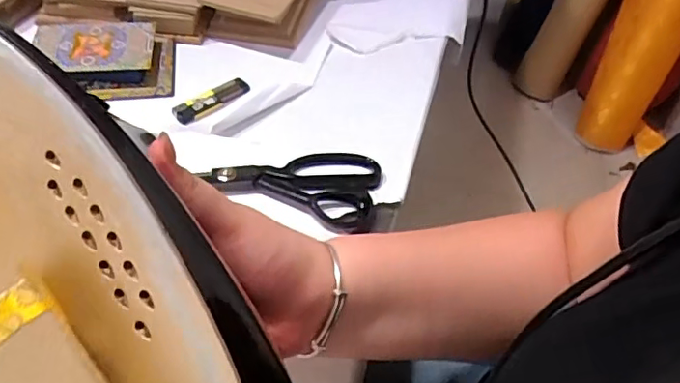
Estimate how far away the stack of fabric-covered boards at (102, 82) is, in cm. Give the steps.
Edges: (33, 43), (176, 61)
Physical size ≈ 14.8 cm
Size in the image = √((176 − 33)² + (61 − 43)²) = 144 px
Focal length ≈ 560 px
Depth = focal length × physical size ÷ size in the image = 560 × 14.8 ÷ 144 = 57.6 cm
